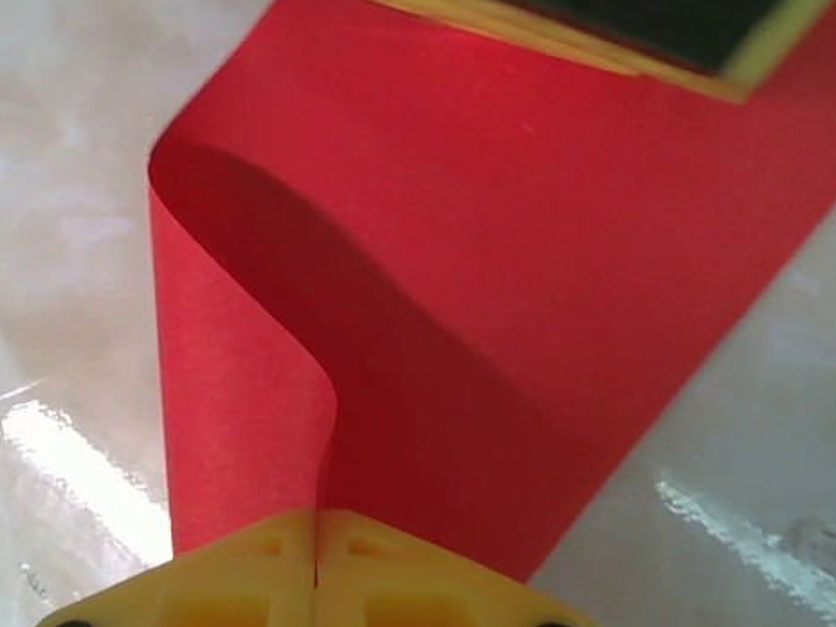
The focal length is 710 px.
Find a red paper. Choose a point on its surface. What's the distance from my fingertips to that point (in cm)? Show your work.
Where the fingertips would meet: at (320, 547), depth ≈ 9.3 cm
Red paper: at (453, 254), depth ≈ 12.0 cm
Ahead = object depth − fingertip depth = 12.0 − 9.3 = 2.7 cm
Right of the fingertips ≈ 2.2 cm
Down from the fingertips ≈ -3.9 cm
Total distance = √(ahead² + right² + down²) = √(2.7² + 2.2² + (-3.9)²) = 5.2 cm
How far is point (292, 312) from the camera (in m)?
0.12
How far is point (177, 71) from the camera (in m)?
0.13
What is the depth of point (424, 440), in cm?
11.8
